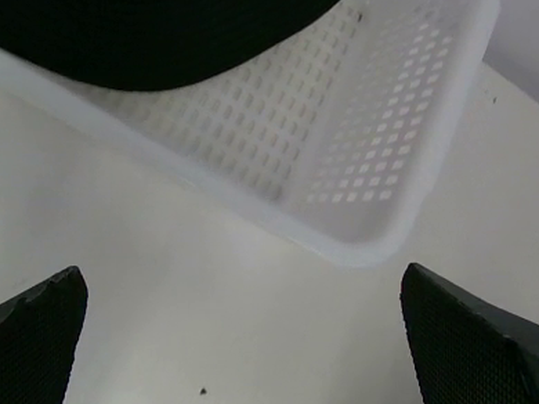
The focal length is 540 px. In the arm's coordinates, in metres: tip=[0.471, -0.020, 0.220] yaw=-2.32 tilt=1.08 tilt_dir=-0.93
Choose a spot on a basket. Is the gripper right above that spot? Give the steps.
Basket: at (321, 139)
Going straight down, the gripper lands at: (141, 294)
Gap right in the picture ≈ 0.124 m
Gap up in the picture ≈ 0.111 m
Picture right, in the arm's axes = (cos(yaw), sin(yaw)) = (cos(-2.32), sin(-2.32)) = (-0.681, -0.732)
Picture up, in the arm's axes = (-sin(yaw), cos(yaw)) = (0.732, -0.681)
Move = gap right * picture right + gap up * picture up = 0.124 * (-0.681, -0.732) + 0.111 * (0.732, -0.681) = (-0.003, -0.166) m
Target = tip + move = (0.471, -0.020) + (-0.003, -0.166) = (0.468, -0.186) m
Distance to move = sqrt((-0.003)^2 + (-0.166)^2) = 0.166 m
Lined up (within 0.02 m)? 0.166 >= 0.02, so no
